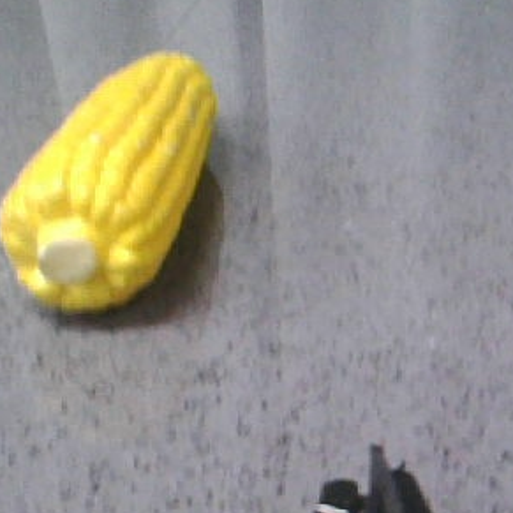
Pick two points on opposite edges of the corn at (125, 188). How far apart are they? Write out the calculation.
True size: about 5.2 cm
Opposite edges: (58, 129), (179, 235)
Size in pixels = sqrt((179 - 58)^2 + (235 - 129)^2) = 161 px
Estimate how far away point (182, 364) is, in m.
0.249
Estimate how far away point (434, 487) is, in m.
0.207
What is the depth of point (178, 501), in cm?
20.3
